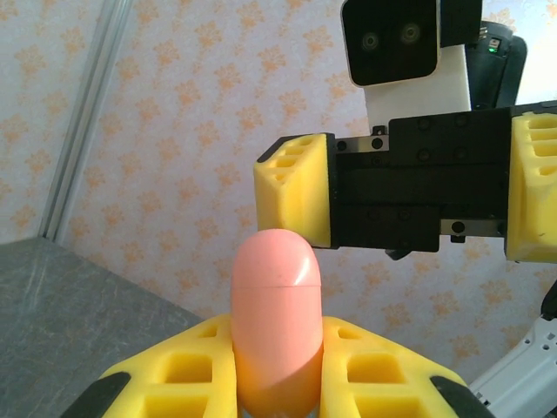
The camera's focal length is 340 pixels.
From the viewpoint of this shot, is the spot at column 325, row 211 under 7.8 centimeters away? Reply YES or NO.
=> NO.
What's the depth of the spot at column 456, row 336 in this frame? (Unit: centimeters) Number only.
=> 66.3
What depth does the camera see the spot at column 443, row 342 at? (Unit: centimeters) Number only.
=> 66.7
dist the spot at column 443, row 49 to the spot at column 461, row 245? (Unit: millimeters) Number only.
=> 579
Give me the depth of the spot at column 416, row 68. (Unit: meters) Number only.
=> 0.161
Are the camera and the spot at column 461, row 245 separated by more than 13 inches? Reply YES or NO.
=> YES.
